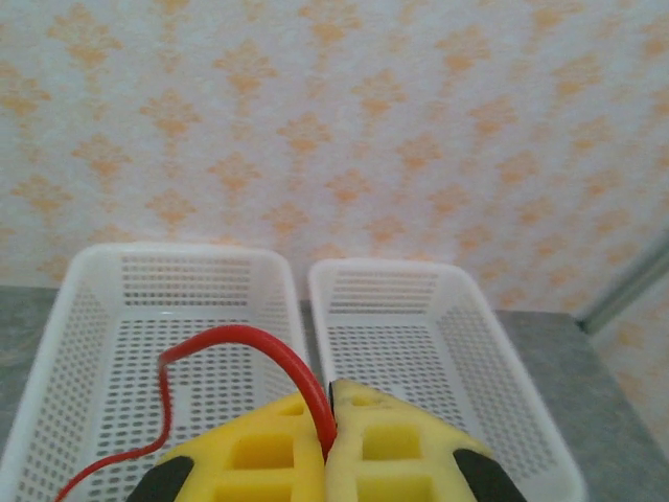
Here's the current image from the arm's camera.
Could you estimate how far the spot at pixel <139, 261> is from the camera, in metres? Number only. 0.528
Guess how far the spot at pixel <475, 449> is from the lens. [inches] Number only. 2.5
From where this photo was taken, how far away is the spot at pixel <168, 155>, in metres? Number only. 0.459
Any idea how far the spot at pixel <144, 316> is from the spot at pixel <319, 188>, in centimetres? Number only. 29.7
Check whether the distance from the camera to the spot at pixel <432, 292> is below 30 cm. nope
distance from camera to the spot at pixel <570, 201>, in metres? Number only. 0.592
